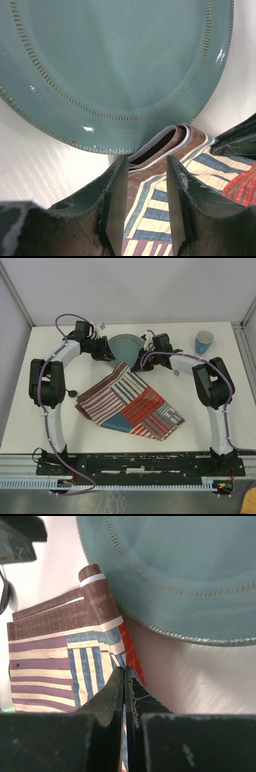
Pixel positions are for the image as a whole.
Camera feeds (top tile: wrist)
Depth-wise, along the approach, the round glazed teal plate seen at (106, 64) lies in front of the fingers by 7.1 cm.
The lateral offset of the round glazed teal plate seen at (106, 64) from the gripper fingertips is 3.1 cm to the left.
